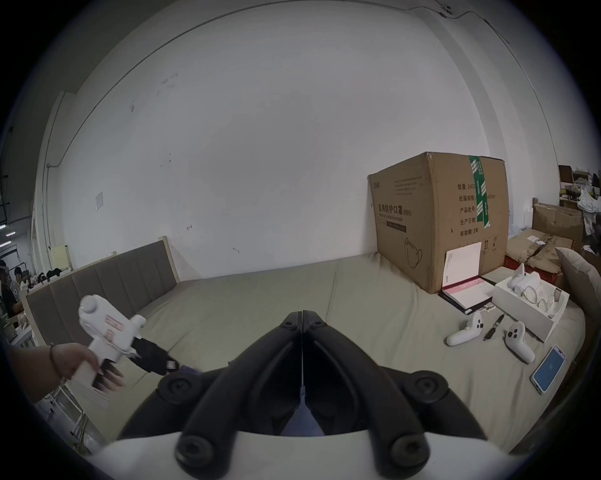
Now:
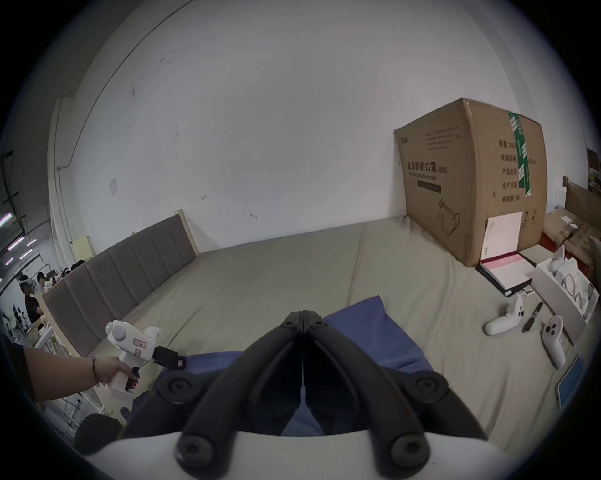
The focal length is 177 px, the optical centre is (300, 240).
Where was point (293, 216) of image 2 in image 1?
[273, 252]
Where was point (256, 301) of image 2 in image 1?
[242, 327]
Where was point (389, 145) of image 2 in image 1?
[363, 188]
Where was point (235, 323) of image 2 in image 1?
[224, 346]
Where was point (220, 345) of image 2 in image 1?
[211, 365]
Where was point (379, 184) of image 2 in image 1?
[352, 224]
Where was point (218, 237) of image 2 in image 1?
[199, 266]
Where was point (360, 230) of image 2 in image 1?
[335, 266]
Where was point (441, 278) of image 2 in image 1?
[406, 304]
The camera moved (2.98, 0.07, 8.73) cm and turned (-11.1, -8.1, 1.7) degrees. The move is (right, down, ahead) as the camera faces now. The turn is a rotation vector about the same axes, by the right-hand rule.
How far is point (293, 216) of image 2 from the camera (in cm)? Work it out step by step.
Same point in image 1: (273, 252)
Lens distortion: small
Corrected for the turn = (273, 252) rotated by (11.1, 8.1, -1.7) degrees = (298, 218)
Parallax in x = 298 − 293 = 5 px, too small to triangulate
Depth ≈ 107.4 cm
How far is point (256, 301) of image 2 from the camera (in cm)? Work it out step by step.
Same point in image 1: (242, 327)
Lens distortion: too large to triangulate
Depth ≈ 53.7 cm
